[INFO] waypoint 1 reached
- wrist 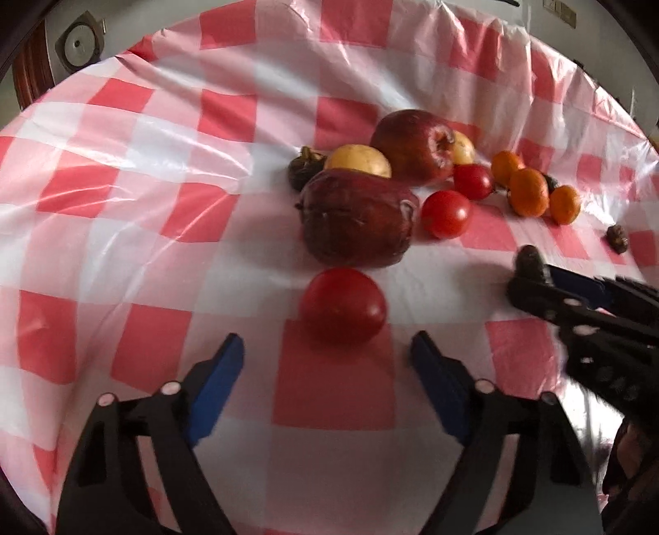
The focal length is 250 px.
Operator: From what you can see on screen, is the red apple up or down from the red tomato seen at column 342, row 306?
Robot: up
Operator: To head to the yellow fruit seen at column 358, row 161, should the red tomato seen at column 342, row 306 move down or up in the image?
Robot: up
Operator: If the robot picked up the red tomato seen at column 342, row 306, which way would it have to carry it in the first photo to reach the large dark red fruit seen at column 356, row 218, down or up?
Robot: up
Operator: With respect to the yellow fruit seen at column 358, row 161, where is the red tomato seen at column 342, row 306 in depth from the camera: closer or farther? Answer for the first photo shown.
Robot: closer
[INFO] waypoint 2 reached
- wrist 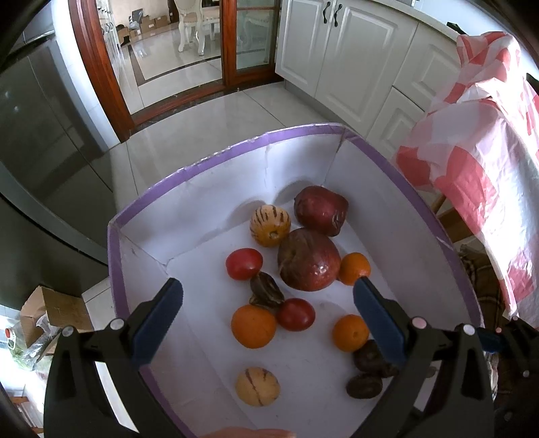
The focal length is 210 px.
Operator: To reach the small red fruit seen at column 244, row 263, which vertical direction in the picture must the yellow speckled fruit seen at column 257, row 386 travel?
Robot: up
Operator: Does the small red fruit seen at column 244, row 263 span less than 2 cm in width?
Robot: no
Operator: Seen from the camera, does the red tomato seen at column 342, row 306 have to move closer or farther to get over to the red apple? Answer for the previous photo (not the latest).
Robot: farther
